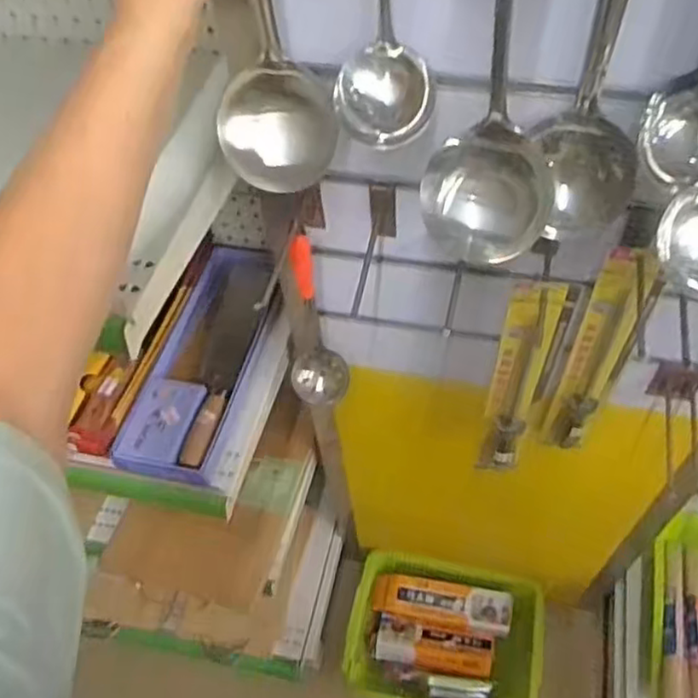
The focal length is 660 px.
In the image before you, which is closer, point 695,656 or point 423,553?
point 695,656

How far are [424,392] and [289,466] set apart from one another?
1.420 ft

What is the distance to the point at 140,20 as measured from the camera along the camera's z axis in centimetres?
34.2

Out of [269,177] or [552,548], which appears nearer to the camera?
[269,177]

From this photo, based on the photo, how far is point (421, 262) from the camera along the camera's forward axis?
2.214 ft

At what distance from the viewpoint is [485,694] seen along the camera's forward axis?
1281mm

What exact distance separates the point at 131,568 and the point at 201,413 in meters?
0.423

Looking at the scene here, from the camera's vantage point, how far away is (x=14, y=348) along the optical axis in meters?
0.314

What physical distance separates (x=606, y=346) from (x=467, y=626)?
887 millimetres

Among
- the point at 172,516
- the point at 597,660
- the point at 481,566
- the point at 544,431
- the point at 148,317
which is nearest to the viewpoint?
the point at 148,317

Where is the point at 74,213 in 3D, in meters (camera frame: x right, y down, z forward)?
(-0.137, -0.068, 0.336)

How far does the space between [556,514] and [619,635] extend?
0.250 meters

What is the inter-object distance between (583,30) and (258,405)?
1.770 ft

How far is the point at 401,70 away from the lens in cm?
46.8

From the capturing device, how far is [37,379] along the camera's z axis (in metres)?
0.322

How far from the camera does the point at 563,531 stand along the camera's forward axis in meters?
1.336

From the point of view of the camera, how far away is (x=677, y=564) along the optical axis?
3.955ft

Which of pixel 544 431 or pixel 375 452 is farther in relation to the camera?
pixel 375 452

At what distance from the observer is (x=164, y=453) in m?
0.747

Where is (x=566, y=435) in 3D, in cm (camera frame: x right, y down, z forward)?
(25.8, 10.3, 77.9)

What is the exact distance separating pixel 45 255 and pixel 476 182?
28.8cm

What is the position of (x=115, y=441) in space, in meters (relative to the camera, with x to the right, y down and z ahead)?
(-0.265, 0.105, 0.753)

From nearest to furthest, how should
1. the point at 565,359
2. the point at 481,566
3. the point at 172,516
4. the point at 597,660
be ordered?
the point at 565,359 < the point at 172,516 < the point at 597,660 < the point at 481,566
